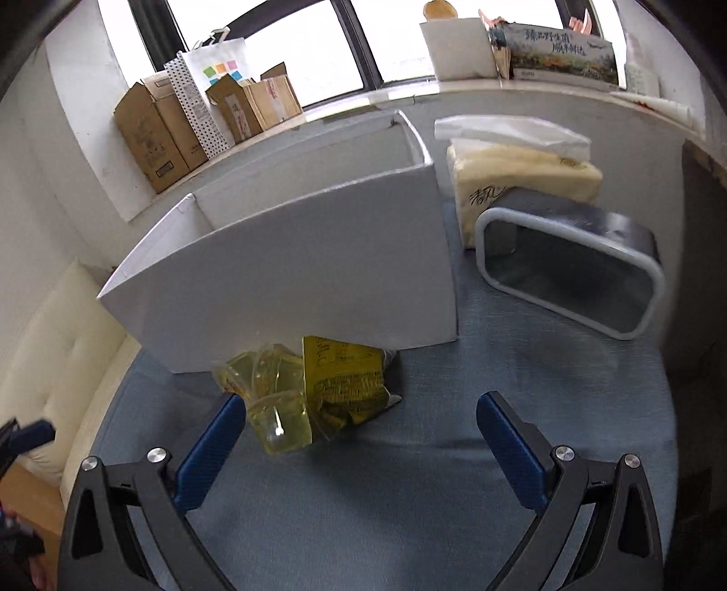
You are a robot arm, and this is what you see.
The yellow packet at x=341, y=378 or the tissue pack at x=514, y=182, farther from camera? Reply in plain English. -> The tissue pack is further away.
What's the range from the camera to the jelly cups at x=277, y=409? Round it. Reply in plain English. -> 15 cm.
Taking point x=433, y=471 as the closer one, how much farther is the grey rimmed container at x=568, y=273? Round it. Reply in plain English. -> 5 cm.
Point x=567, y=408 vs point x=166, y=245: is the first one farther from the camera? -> No
